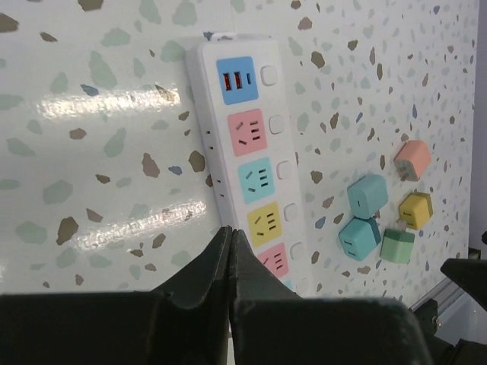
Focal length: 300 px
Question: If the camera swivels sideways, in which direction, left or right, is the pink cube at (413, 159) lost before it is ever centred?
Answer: Left

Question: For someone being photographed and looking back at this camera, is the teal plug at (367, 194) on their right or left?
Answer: Left

